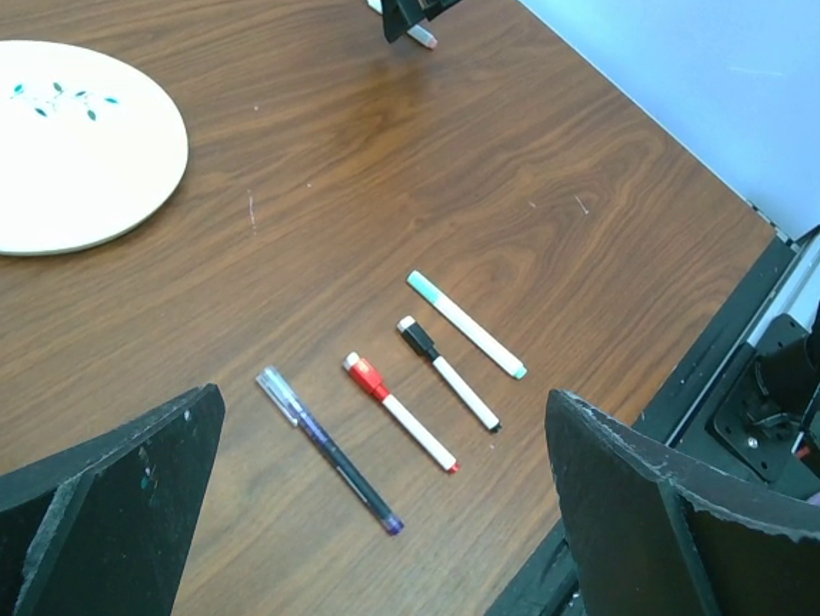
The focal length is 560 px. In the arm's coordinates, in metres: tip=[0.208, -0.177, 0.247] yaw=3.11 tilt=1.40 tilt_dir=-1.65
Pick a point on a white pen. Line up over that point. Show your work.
White pen: at (413, 333)
Going straight down, the gripper lands at: (289, 542)
Gap right in the picture ≈ 0.078 m
Gap up in the picture ≈ 0.153 m
Picture right, in the arm's axes = (cos(yaw), sin(yaw)) = (cos(3.11), sin(3.11)) = (-1.000, 0.032)
Picture up, in the arm's axes = (-sin(yaw), cos(yaw)) = (-0.032, -1.000)
Move = gap right * picture right + gap up * picture up = 0.078 * (-1.000, 0.032) + 0.153 * (-0.032, -1.000) = (-0.083, -0.151) m
Goal = tip + move = (0.208, -0.177) + (-0.083, -0.151) = (0.125, -0.328) m
Distance to move = sqrt((-0.083)^2 + (-0.151)^2) = 0.172 m
Lined up before moving (within 0.02 m)? 0.172 >= 0.02, so no
